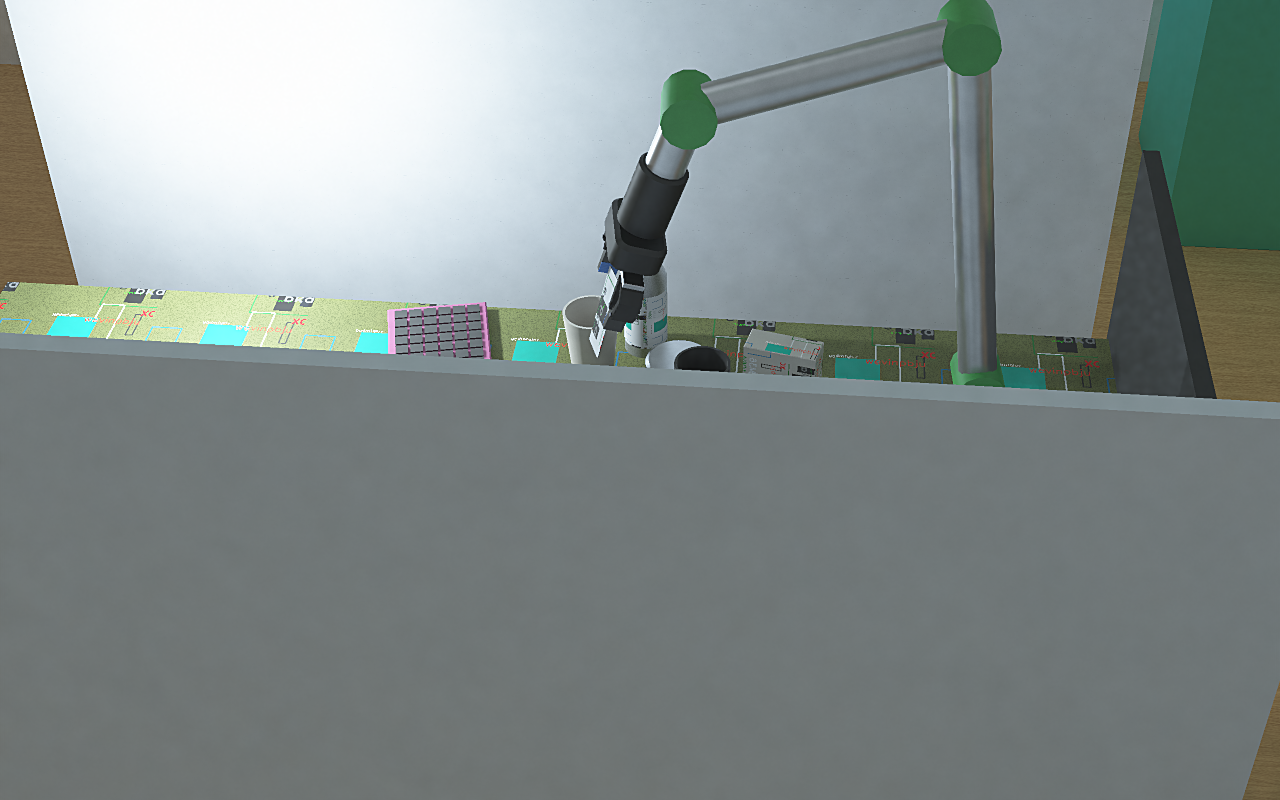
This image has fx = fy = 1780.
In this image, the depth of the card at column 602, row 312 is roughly 1.9m.
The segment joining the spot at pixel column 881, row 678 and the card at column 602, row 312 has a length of 0.5m.
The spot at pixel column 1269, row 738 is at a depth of 2.9m.
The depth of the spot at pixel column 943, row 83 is 2.3m.
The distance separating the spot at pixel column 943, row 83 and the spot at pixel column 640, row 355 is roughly 0.5m.
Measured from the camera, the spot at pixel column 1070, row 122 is 2.3m away.
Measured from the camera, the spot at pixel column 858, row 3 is 2.3m away.
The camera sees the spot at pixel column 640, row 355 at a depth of 2.3m.
